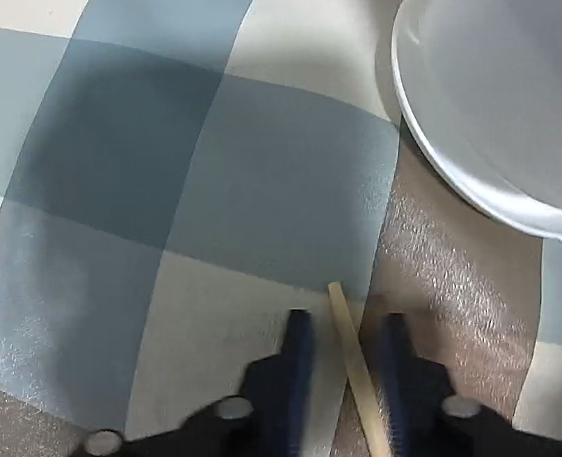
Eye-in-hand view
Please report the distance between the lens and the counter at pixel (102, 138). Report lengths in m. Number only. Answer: 0.132
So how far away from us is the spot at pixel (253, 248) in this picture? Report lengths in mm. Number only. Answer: 130
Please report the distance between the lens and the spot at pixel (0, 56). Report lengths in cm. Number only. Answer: 13.4
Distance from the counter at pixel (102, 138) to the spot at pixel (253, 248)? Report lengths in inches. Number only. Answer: 2.5
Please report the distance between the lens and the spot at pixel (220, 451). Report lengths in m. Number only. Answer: 0.071
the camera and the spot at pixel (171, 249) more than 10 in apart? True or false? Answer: false
